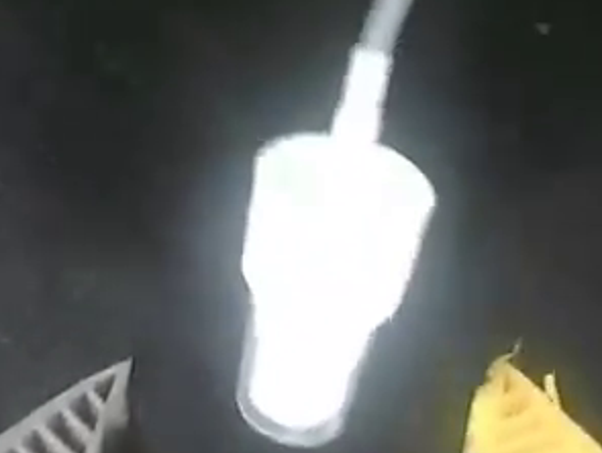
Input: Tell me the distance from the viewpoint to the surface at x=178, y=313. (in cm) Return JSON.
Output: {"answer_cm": 14.2}
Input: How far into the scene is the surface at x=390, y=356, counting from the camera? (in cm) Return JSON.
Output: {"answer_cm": 15.5}
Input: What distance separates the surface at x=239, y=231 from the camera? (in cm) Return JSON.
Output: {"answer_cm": 13.8}
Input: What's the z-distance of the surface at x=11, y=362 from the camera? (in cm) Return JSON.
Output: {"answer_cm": 14.0}
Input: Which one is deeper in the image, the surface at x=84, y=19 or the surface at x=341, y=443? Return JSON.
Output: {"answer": "surface at x=341, y=443"}
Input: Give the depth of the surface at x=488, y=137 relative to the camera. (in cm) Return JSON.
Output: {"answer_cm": 13.9}
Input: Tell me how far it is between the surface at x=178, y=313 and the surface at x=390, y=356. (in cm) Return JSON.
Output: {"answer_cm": 3.7}
